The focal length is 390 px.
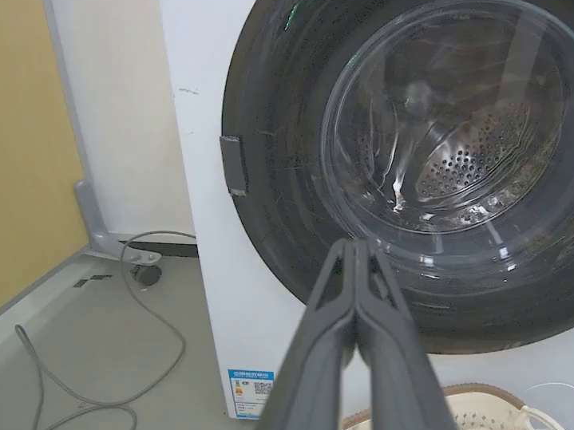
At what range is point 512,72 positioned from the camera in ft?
1.24

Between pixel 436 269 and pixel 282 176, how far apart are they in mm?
229

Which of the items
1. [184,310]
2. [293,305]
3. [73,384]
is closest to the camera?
[293,305]

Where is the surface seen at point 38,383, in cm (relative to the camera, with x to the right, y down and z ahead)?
(-47.1, 32.4, 82.1)

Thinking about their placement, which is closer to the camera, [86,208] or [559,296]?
[559,296]

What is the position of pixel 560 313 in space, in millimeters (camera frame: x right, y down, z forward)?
(328, 120, 415)

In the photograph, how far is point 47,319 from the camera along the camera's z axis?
1.00 m

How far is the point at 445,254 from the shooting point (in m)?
0.48

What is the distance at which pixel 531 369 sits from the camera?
0.49 metres

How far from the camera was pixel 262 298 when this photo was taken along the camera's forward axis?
1.731 feet

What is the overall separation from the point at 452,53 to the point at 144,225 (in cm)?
99.3

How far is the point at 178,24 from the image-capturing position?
1.323 ft

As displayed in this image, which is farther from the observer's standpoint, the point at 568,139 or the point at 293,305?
the point at 293,305

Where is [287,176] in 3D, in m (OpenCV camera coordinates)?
(0.001, -0.041, 0.431)

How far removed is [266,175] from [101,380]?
0.62m

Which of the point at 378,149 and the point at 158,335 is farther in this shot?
the point at 158,335

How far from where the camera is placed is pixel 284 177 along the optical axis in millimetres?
430

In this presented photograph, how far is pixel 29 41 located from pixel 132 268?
0.58 meters

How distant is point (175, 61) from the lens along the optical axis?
41.9cm

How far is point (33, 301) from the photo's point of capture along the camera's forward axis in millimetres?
1011

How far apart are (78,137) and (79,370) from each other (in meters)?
0.57

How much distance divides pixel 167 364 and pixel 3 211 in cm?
46.8

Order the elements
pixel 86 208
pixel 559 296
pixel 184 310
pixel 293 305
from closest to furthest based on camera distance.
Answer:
pixel 559 296 → pixel 293 305 → pixel 184 310 → pixel 86 208
